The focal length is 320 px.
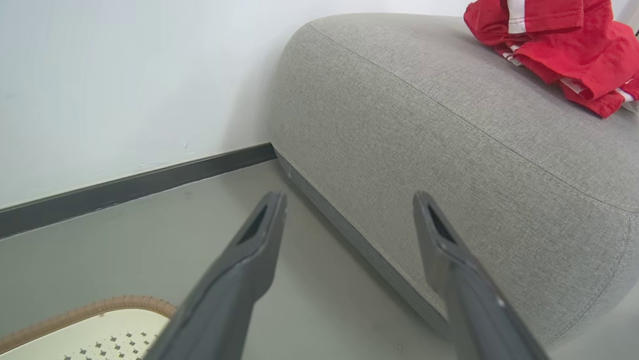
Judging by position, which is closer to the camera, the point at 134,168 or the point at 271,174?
the point at 134,168

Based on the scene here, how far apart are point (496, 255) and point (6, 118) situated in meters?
0.599

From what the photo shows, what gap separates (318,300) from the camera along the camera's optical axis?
1.626 ft

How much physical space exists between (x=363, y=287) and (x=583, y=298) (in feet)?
1.037

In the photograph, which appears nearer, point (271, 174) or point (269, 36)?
point (269, 36)

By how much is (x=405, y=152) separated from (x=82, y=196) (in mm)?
500

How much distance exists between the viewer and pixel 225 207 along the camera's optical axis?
1.962ft

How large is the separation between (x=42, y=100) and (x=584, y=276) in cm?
64.7

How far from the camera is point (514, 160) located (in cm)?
29.9

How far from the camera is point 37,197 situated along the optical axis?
48.6cm

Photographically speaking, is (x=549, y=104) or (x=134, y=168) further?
(x=134, y=168)

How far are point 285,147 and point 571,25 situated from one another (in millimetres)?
428

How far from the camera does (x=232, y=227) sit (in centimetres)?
56.7

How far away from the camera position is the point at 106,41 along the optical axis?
42.4cm

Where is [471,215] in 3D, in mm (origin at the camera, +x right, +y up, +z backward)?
(161, -38, -323)

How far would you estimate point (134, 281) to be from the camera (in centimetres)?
46.2

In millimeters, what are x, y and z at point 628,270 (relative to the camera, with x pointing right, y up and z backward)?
(293, -85, -266)

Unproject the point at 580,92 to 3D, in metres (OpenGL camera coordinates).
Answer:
(0.305, 0.103, -0.343)

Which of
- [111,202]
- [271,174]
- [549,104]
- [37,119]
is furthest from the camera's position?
[271,174]

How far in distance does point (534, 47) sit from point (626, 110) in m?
0.158

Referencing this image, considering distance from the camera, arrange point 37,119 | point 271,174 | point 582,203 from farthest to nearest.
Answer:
point 271,174 → point 37,119 → point 582,203

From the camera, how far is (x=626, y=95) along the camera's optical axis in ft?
1.140

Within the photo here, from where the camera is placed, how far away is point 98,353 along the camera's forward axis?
312 millimetres
